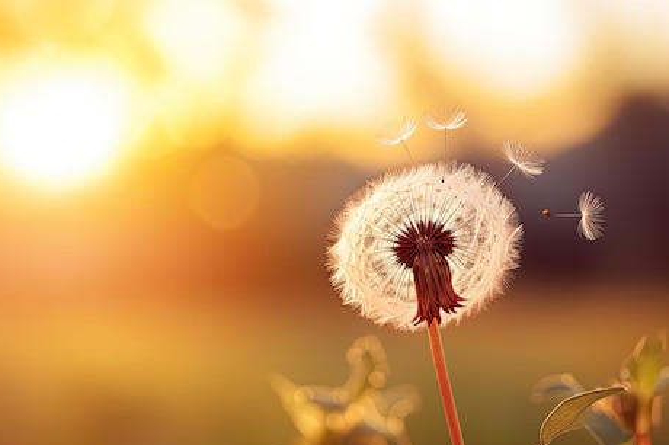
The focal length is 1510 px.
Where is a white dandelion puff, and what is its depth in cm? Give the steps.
Position in the image: (425, 245)
Endpoints: (330, 275), (517, 217)
Size in pixels = sqrt((517 - 330)^2 + (275 - 217)^2) = 196 px
Actual size: about 4.8 cm
Distance from the camera = focal length * actual size / size in pixels = 1510 * 4.8 / 196 = 37.0 cm
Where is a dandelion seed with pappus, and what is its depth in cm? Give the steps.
Position in the image: (585, 215)
Endpoints: (543, 210), (604, 223)
Size in pixels = sqrt((604 - 543)^2 + (223 - 210)^2) = 62 px
Actual size: about 1.5 cm
Distance from the camera = focal length * actual size / size in pixels = 1510 * 1.5 / 62 = 36.5 cm
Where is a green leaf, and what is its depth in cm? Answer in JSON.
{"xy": [570, 413], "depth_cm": 32.9}
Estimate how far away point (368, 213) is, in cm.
37.6
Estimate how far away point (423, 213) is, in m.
0.371
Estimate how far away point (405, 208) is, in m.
0.373
